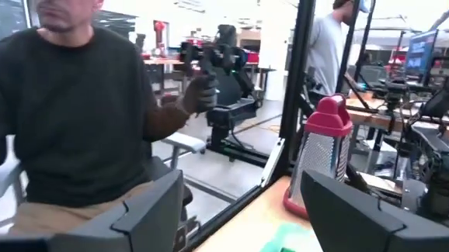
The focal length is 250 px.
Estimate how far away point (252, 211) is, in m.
0.55
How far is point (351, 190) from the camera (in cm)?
8.3
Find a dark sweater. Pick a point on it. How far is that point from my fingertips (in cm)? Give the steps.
Where the fingertips would meet: at (246, 180), depth ≈ 10.9 cm
Dark sweater: at (63, 96), depth ≈ 58.4 cm
Forward = object depth − fingertip depth = 58.4 − 10.9 = 47.5 cm
Right of the fingertips ≈ -38.1 cm
Down from the fingertips ≈ -11.5 cm
Total distance = √(forward² + right² + down²) = √(47.5² + (-38.1)² + (-11.5)²) = 62.0 cm
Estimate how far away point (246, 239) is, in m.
0.46
